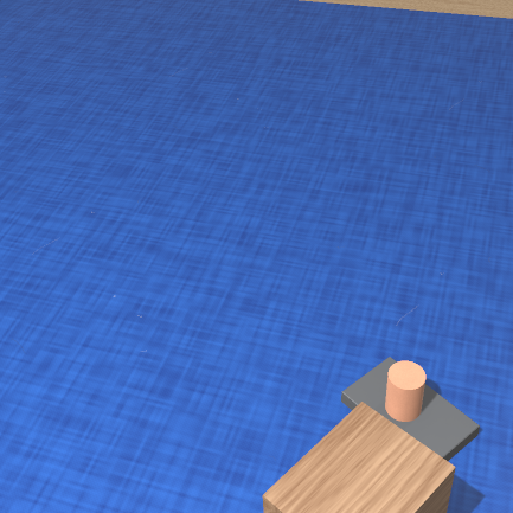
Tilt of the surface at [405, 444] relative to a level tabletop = 0°
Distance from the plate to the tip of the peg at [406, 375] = 30 mm
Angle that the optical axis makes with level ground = 42°
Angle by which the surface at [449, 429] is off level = 0°
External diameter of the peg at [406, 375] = 22 mm
